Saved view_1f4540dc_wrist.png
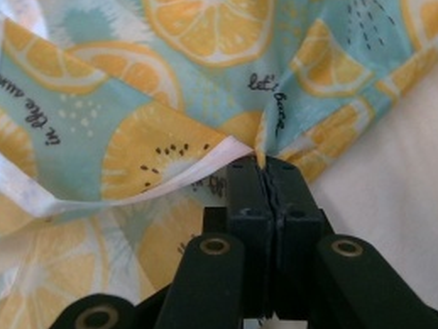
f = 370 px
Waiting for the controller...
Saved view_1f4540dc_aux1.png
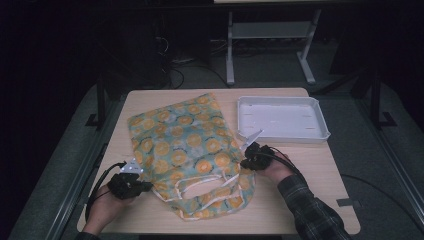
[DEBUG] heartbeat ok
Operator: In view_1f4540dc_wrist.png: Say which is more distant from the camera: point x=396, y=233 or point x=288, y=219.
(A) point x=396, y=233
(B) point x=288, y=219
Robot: A
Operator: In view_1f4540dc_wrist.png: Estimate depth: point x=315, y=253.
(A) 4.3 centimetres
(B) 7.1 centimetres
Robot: B
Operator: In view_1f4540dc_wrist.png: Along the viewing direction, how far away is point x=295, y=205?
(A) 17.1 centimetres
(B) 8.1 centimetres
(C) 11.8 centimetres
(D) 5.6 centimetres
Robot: B
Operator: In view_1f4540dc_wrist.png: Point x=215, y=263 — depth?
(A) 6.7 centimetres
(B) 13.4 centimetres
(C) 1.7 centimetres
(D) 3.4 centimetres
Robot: A
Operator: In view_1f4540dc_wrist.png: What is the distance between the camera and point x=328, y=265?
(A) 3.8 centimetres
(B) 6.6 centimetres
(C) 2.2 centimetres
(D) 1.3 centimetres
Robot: B
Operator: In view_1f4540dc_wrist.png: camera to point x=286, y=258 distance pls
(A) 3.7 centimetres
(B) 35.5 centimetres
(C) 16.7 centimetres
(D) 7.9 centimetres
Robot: D
